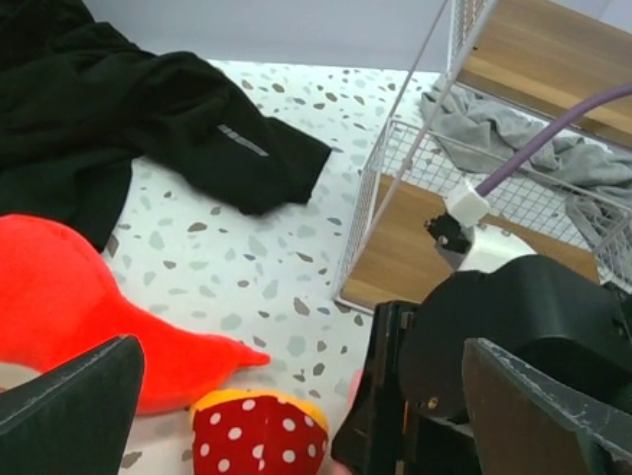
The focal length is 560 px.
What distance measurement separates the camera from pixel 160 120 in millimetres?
555

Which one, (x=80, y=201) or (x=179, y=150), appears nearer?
(x=80, y=201)

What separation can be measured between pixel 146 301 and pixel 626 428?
16.69 inches

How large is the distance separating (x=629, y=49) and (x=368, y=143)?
312mm

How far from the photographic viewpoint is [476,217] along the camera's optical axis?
31.4 cm

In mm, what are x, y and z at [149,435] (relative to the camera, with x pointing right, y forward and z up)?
(-117, 392, -139)

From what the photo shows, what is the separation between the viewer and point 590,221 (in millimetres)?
706

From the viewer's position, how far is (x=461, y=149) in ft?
2.353

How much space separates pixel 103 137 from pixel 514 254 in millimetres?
393

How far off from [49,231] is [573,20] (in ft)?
1.417

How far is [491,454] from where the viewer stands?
0.122 meters

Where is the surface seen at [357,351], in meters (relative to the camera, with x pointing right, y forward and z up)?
(0.036, 0.489, -0.100)

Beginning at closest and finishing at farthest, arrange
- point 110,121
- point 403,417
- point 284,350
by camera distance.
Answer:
point 403,417 < point 284,350 < point 110,121

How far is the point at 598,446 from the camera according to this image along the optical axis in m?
0.077

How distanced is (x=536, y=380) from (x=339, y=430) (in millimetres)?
265

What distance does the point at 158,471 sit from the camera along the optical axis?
14.89 inches

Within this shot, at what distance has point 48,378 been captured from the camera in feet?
0.362

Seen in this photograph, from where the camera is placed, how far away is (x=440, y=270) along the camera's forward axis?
0.564 meters

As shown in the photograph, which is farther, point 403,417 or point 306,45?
point 306,45

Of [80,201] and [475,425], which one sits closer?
[475,425]

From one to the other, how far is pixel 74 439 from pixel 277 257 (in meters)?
0.426

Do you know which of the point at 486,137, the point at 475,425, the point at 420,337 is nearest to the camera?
the point at 475,425

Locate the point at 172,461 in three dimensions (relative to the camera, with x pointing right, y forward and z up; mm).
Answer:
(-99, 385, -155)
